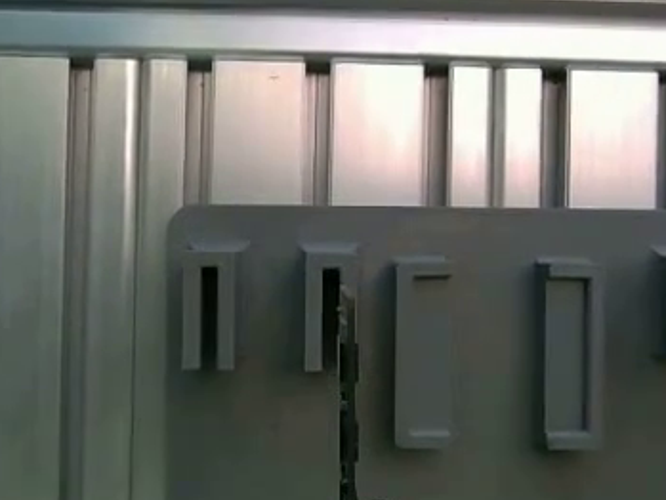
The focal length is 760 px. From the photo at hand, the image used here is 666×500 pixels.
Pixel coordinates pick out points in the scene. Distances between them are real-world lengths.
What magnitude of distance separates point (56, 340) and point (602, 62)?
204 millimetres

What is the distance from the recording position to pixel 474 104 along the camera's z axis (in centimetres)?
25.3

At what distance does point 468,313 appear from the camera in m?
0.247

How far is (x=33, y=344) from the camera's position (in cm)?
24.5

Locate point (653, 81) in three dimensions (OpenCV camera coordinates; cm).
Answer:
(10.7, -5.7, 25.7)

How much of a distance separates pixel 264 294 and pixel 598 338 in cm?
10.5

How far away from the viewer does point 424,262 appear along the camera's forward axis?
0.779 ft

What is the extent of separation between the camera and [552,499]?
0.251 m

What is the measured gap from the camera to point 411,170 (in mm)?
252

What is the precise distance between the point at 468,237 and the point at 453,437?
0.213ft

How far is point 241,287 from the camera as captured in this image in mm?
238

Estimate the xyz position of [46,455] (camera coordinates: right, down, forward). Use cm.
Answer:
(-9.5, 6.8, 24.7)

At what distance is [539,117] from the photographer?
0.255 metres

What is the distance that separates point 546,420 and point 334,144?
11.1 centimetres
